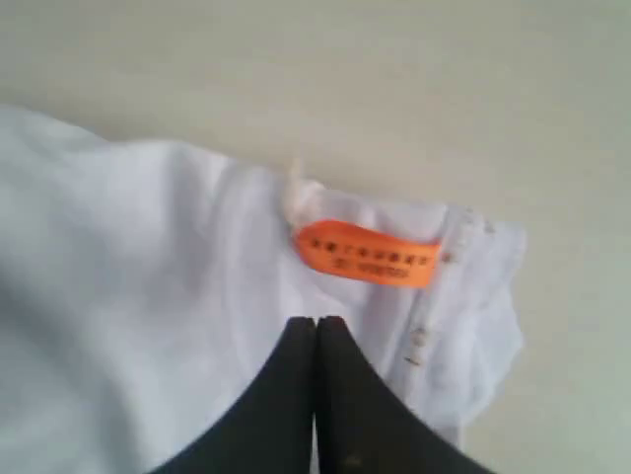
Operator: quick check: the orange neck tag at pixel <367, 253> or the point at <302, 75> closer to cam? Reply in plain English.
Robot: That would be the orange neck tag at pixel <367, 253>.
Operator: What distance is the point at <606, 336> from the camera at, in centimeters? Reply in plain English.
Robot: That's 20.3 centimeters.
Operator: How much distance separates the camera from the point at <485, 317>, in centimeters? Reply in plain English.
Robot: It's about 19.9 centimeters away.
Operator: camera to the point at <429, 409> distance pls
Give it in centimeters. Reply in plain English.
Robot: 19.3 centimeters from the camera.
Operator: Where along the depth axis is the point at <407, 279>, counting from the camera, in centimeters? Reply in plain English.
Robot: Depth: 18.4 centimeters.
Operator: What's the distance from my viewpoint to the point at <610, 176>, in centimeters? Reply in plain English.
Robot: Close to 21.1 centimeters.
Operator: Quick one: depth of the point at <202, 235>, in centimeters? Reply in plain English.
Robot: 19.9 centimeters from the camera.
